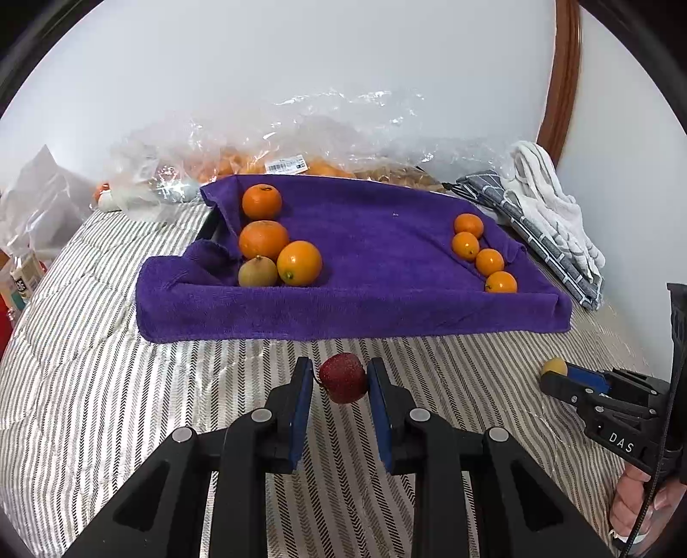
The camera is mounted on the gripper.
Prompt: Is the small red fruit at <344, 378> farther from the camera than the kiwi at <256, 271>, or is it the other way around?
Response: The kiwi is deeper.

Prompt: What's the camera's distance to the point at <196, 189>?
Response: Close to 27.3 centimetres.

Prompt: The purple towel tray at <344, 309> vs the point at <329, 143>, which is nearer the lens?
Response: The nearer one is the purple towel tray at <344, 309>.

